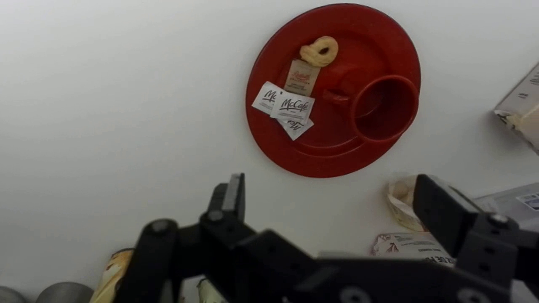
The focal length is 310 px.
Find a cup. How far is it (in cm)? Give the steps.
Position in the image: (385, 110)
Edge pixels: (351, 73), (405, 130)
Size in pixels = √((405 − 351)² + (130 − 73)²) = 79 px
Actual size ≈ 11.4 cm
Distance from the camera = focal length × actual size / size in pixels = 310 × 11.4 / 79 = 44.7 cm
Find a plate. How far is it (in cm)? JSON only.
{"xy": [320, 166], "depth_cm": 51.9}
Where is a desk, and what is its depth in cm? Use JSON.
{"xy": [126, 117], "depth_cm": 45.1}
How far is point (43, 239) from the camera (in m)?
0.527
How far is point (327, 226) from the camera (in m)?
0.591
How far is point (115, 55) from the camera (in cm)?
41.3
